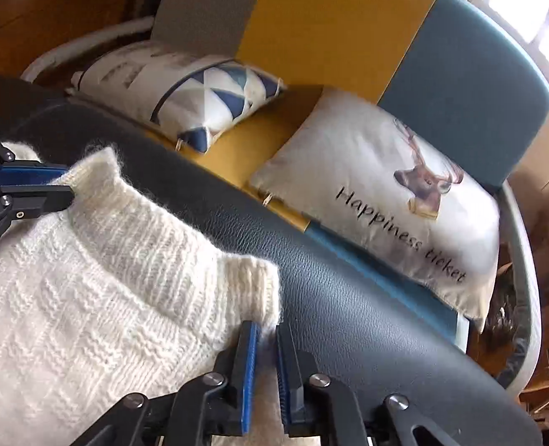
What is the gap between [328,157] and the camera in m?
0.421

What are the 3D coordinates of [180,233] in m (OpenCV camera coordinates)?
(-0.050, 0.004, 0.130)

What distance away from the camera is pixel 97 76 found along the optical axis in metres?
0.454

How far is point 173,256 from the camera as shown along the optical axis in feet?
0.396

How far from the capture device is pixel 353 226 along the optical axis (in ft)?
1.379

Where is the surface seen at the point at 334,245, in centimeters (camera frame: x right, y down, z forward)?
(10.4, 3.7, 43.4)

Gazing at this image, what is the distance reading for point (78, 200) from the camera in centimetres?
12.3

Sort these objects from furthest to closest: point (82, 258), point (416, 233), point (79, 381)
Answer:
point (416, 233)
point (82, 258)
point (79, 381)

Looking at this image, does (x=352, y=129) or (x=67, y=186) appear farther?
(x=352, y=129)

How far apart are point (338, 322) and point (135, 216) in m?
0.136

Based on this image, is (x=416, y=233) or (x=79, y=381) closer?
(x=79, y=381)

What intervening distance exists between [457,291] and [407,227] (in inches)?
6.45

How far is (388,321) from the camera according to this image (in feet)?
0.516

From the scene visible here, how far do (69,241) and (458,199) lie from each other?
55.1 cm

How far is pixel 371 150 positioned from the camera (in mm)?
421

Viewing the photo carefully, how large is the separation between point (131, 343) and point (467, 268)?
1.655ft

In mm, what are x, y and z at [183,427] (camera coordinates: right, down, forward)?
(-23, 50, 46)

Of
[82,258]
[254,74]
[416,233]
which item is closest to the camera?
[82,258]

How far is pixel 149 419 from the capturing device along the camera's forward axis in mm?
50

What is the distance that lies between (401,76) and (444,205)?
31.9 centimetres

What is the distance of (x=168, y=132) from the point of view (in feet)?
1.433

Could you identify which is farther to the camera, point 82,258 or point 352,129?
point 352,129

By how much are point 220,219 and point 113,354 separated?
0.354ft
